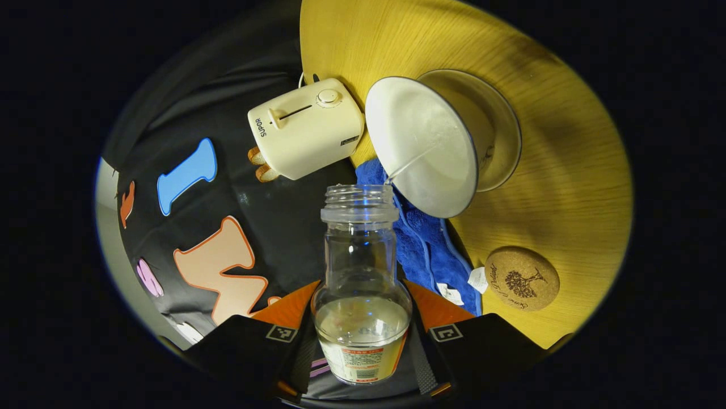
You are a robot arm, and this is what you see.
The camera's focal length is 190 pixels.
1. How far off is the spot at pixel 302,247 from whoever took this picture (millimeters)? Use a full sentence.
The spot at pixel 302,247 sits 417 mm from the camera.
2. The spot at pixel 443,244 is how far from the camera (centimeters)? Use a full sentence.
The spot at pixel 443,244 appears at a camera distance of 23.6 cm.
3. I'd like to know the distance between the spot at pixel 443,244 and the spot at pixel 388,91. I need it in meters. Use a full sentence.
The distance from the spot at pixel 443,244 to the spot at pixel 388,91 is 0.226 m.
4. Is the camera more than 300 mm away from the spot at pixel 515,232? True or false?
False
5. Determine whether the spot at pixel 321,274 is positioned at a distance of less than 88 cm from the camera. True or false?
True
